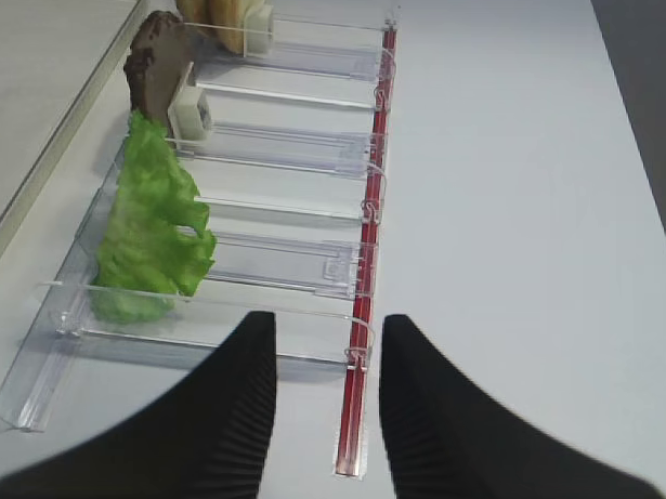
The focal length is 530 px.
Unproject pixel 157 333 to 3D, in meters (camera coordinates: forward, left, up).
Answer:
(0.311, 0.102, -0.049)

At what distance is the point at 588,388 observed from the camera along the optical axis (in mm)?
297

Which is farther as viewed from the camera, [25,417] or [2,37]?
[2,37]

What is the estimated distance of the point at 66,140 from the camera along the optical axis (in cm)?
39.2

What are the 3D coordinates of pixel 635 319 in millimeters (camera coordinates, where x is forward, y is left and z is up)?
(321, -181, -42)

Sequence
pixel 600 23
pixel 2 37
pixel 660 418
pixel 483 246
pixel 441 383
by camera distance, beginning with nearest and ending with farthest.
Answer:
pixel 441 383, pixel 660 418, pixel 483 246, pixel 2 37, pixel 600 23

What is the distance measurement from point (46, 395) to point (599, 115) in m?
0.435

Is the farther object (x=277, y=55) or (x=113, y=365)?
(x=277, y=55)

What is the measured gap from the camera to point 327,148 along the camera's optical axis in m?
0.394

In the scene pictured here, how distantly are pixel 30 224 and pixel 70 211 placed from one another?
2.5 cm

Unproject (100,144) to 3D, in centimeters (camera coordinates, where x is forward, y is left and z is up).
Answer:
(39.6, 17.4, 7.9)

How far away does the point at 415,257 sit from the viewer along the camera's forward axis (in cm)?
34.1

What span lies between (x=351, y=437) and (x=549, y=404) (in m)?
0.110

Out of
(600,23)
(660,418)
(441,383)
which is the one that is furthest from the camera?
(600,23)

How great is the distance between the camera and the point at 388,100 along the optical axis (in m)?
0.421

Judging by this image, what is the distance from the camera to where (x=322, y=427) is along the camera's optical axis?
284mm

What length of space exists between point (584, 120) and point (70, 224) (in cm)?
39.0

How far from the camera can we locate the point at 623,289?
0.332 metres

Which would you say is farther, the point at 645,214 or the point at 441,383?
the point at 645,214

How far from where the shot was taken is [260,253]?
1.112ft

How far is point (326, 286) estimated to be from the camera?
32.8 cm

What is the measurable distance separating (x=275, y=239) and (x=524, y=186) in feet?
0.599

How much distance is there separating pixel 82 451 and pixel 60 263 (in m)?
0.311
